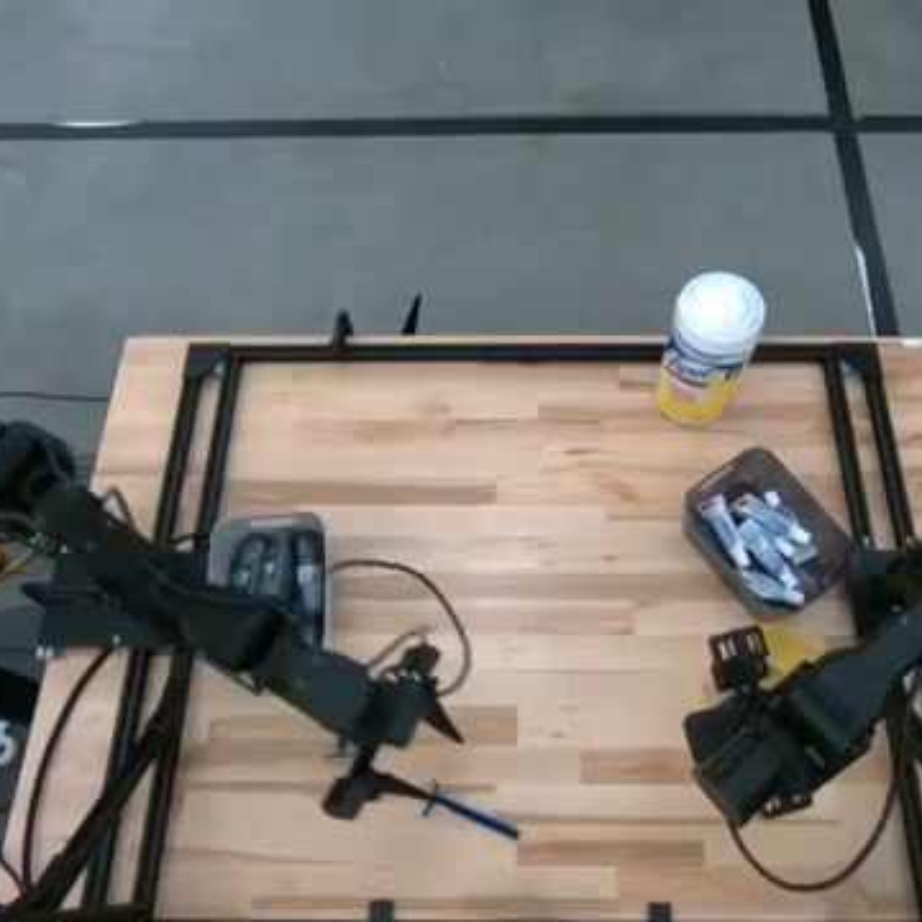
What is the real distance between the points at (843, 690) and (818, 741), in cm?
4.6
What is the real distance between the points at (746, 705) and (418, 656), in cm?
31.9
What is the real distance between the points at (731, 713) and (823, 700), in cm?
15.3
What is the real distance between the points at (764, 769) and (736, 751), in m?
0.029
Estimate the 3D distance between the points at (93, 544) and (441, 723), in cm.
37.2
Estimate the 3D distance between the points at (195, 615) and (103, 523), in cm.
11.0
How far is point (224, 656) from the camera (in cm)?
71.6
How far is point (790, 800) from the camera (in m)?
0.780
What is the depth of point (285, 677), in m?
0.701
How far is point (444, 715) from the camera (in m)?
0.828
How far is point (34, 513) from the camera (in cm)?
65.4
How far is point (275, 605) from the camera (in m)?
0.744
